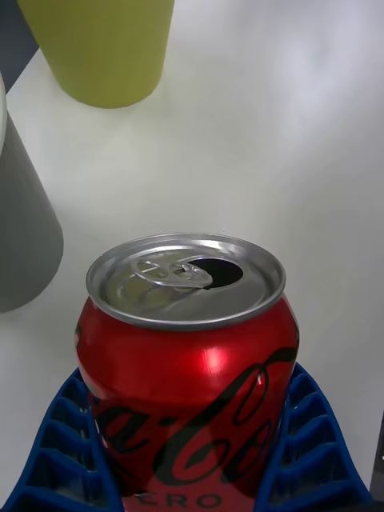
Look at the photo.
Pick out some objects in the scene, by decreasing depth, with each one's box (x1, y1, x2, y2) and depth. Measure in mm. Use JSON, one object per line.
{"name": "yellow-green cup", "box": [18, 0, 174, 108], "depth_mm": 344}
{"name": "gray cup", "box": [0, 75, 63, 312], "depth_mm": 261}

